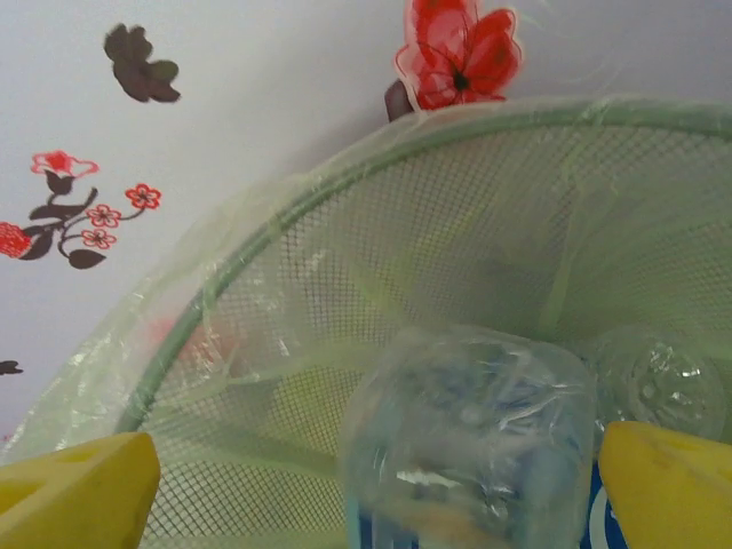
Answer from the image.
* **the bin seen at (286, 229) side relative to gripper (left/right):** left
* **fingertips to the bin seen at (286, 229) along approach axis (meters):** 0.107
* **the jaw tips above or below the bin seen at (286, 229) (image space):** below
